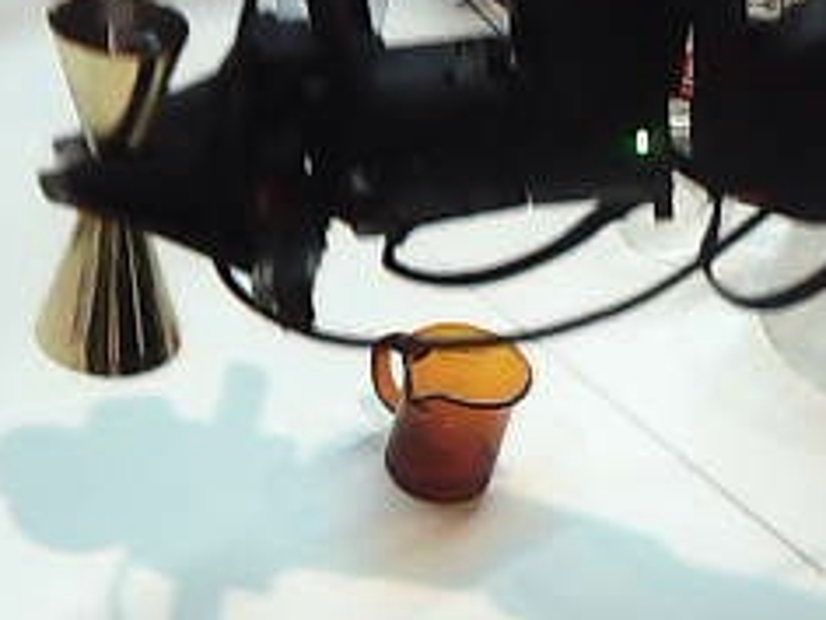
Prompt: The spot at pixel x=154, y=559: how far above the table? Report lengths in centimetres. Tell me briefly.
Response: Its height is 0 centimeters.

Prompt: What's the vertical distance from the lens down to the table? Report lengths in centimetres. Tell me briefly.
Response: It's 48 centimeters up.

